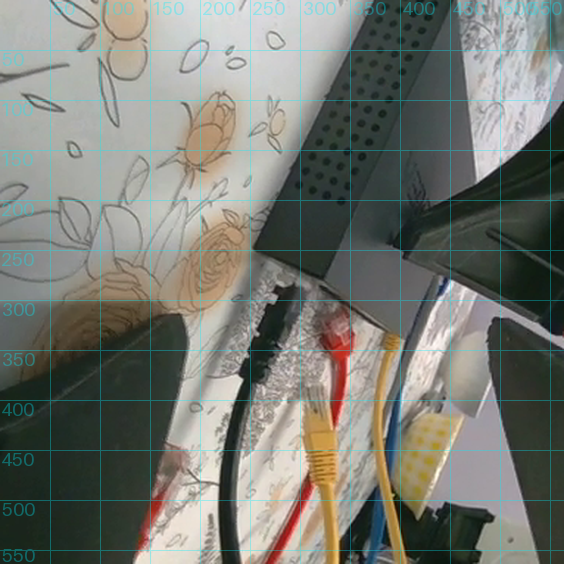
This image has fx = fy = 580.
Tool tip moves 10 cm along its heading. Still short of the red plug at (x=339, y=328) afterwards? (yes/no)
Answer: no
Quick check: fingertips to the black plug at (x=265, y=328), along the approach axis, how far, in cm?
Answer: Only counting the approach direction, the black plug at (x=265, y=328) is forward of the fingertip plane by 1.6 cm.
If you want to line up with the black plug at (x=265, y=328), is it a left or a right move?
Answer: Horizontally, the black plug at (x=265, y=328) is offset from the gripper to the left.
